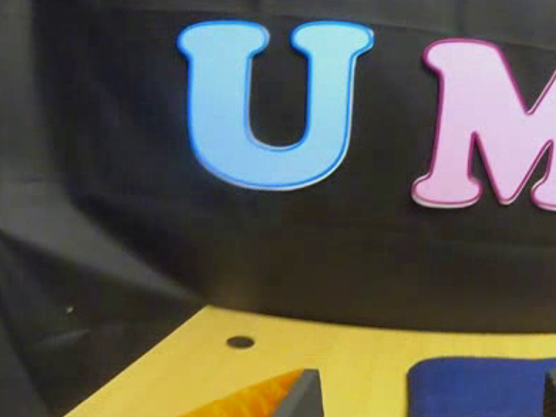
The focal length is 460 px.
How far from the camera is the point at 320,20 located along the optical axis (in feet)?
2.041

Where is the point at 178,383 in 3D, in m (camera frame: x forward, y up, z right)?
(0.709, -0.326, -0.189)

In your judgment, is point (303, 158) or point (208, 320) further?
point (208, 320)

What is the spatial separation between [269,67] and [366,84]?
0.151m

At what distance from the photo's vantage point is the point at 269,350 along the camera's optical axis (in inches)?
32.19

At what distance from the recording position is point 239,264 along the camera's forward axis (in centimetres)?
81.0

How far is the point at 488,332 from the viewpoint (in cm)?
73.6

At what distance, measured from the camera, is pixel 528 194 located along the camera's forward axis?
610 mm

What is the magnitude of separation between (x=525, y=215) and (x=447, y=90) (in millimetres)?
252

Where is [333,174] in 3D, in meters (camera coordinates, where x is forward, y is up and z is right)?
(0.688, 0.059, 0.084)

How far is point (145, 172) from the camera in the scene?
2.554 ft

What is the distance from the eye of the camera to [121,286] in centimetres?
90.7

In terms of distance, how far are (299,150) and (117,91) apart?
13.90 inches

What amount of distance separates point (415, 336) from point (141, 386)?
0.519 metres

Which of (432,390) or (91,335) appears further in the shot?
(91,335)

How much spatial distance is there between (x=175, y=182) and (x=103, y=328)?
432 millimetres

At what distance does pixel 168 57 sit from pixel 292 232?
1.255ft

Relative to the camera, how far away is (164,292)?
92.1 cm

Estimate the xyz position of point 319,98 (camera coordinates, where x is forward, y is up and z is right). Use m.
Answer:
(0.652, 0.181, 0.056)

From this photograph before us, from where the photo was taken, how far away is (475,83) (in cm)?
58.9
